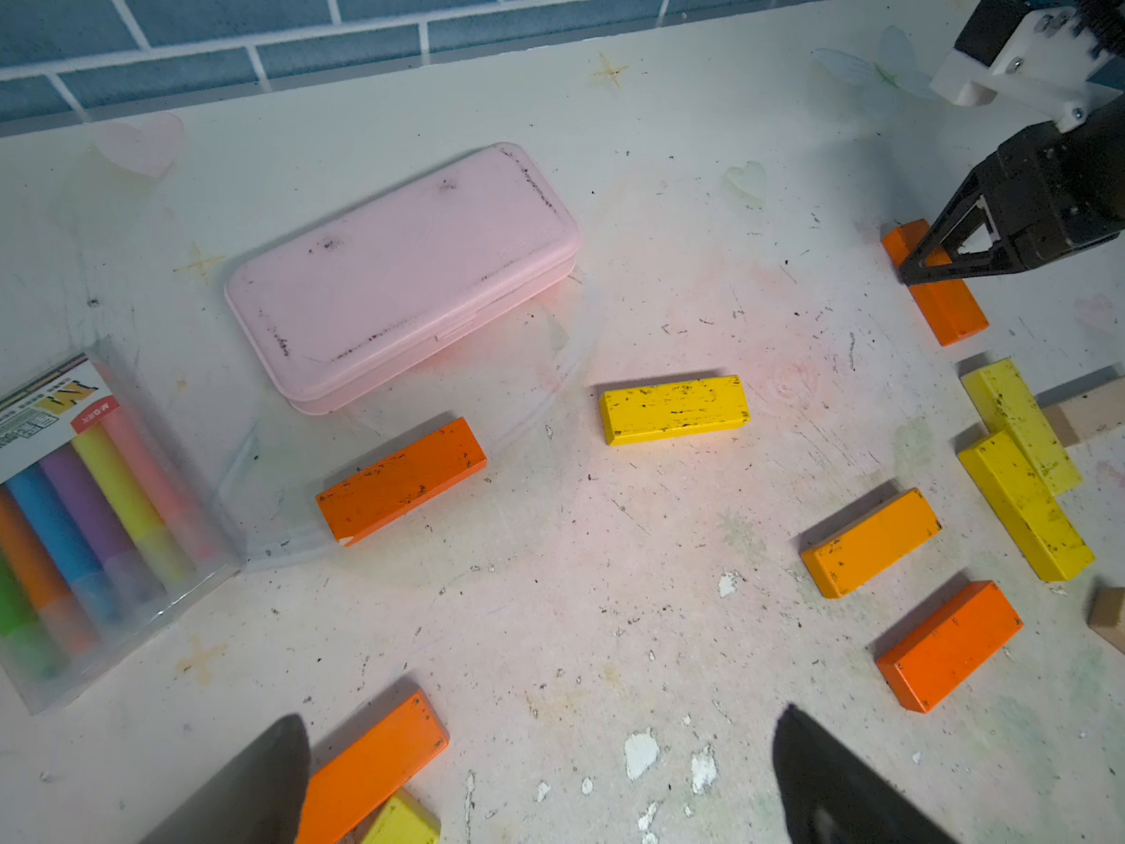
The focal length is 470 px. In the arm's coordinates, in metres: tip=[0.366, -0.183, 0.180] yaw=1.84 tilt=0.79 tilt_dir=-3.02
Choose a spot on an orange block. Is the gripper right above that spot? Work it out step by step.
Orange block: at (361, 505)
Spot straight below the gripper: (496, 650)
Offset right in the image ≈ -0.074 m
Offset up in the image ≈ 0.068 m
Image right, in the arm's axes = (cos(yaw), sin(yaw)) = (cos(1.84), sin(1.84)) = (-0.266, 0.964)
Image up, in the arm's axes = (-sin(yaw), cos(yaw)) = (-0.964, -0.266)
Move = offset right × image right + offset up × image up = -0.074 × (-0.266, 0.964) + 0.068 × (-0.964, -0.266) = (-0.046, -0.089) m
Goal = tip + move = (0.366, -0.183) + (-0.046, -0.089) = (0.320, -0.272) m
Distance to move = √((-0.046)² + (-0.089)²) = 0.100 m
Lined up (within 0.02 m)? 0.100 ≥ 0.02, so no
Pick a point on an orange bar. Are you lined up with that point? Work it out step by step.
Orange bar: at (351, 786)
Spot straight below the gripper: (496, 650)
Offset right in the image ≈ -0.066 m
Offset up in the image ≈ -0.054 m
Image right, in the arm's axes = (cos(yaw), sin(yaw)) = (cos(1.84), sin(1.84)) = (-0.266, 0.964)
Image up, in the arm's axes = (-sin(yaw), cos(yaw)) = (-0.964, -0.266)
Move = offset right × image right + offset up × image up = -0.066 × (-0.266, 0.964) + (-0.054) × (-0.964, -0.266) = (0.070, -0.049) m
Goal = tip + move = (0.366, -0.183) + (0.070, -0.049) = (0.436, -0.232) m
Distance to move = √(0.070² + (-0.049)²) = 0.085 m
Lined up (within 0.02 m)? 0.085 ≥ 0.02, so no
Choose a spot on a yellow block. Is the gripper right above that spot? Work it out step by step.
Yellow block: at (1059, 555)
Spot straight below the gripper: (496, 650)
Offset right in the image ≈ 0.345 m
Offset up in the image ≈ 0.049 m
Image right, in the arm's axes = (cos(yaw), sin(yaw)) = (cos(1.84), sin(1.84)) = (-0.266, 0.964)
Image up, in the arm's axes = (-sin(yaw), cos(yaw)) = (-0.964, -0.266)
Move = offset right × image right + offset up × image up = 0.345 × (-0.266, 0.964) + 0.049 × (-0.964, -0.266) = (-0.139, 0.320) m
Goal = tip + move = (0.366, -0.183) + (-0.139, 0.320) = (0.227, 0.137) m
Distance to move = √((-0.139)² + 0.320²) = 0.349 m
Lined up (within 0.02 m)? 0.349 ≥ 0.02, so no
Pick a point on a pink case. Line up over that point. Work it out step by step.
Pink case: at (389, 283)
Spot straight below the gripper: (496, 650)
Offset right in the image ≈ -0.067 m
Offset up in the image ≈ 0.183 m
Image right, in the arm's axes = (cos(yaw), sin(yaw)) = (cos(1.84), sin(1.84)) = (-0.266, 0.964)
Image up, in the arm's axes = (-sin(yaw), cos(yaw)) = (-0.964, -0.266)
Move = offset right × image right + offset up × image up = -0.067 × (-0.266, 0.964) + 0.183 × (-0.964, -0.266) = (-0.159, -0.113) m
Goal = tip + move = (0.366, -0.183) + (-0.159, -0.113) = (0.207, -0.296) m
Distance to move = √((-0.159)² + (-0.113)²) = 0.195 m
Lined up to begin with (within 0.02 m)? 0.195 ≥ 0.02, so no
